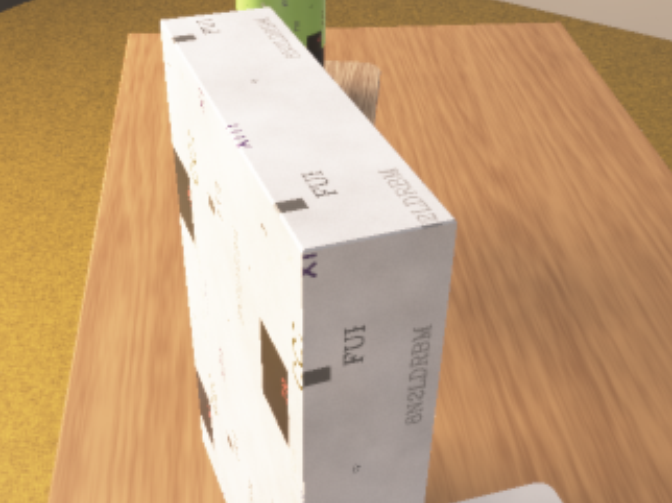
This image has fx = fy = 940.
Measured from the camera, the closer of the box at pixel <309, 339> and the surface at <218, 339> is the box at pixel <309, 339>.
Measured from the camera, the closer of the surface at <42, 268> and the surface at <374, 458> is the surface at <374, 458>.
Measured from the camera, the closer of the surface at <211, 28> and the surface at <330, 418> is the surface at <330, 418>.
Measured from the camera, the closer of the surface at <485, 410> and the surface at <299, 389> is the surface at <299, 389>.
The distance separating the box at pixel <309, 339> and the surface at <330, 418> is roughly 0.040 m.
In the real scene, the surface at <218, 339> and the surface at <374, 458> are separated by 0.135 m, point to point.
